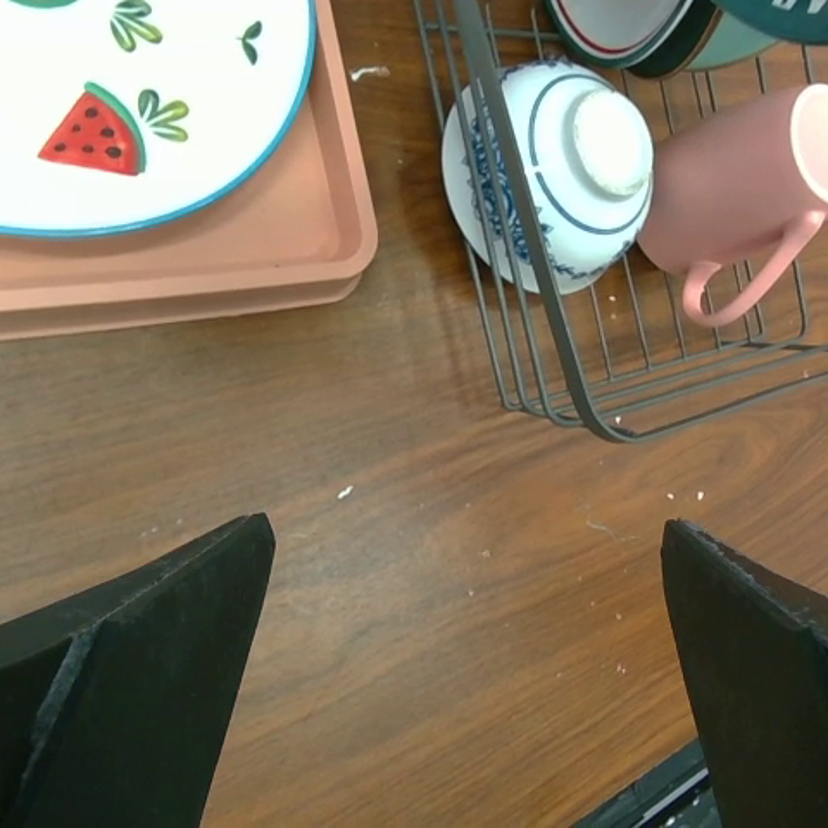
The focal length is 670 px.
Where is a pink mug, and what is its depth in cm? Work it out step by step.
Location: (749, 181)
Edges: (690, 129), (805, 244)
Size in the image = √((805 − 690)² + (244 − 129)²) = 163 px
Physical size ≈ 8.6 cm
Distance from the camera = focal length × physical size ÷ size in the image = 670 × 8.6 ÷ 163 = 35.3 cm
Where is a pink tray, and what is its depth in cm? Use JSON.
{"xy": [292, 240], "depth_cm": 29.3}
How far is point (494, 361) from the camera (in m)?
0.36
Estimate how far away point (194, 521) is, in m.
0.29
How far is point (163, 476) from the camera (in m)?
0.28
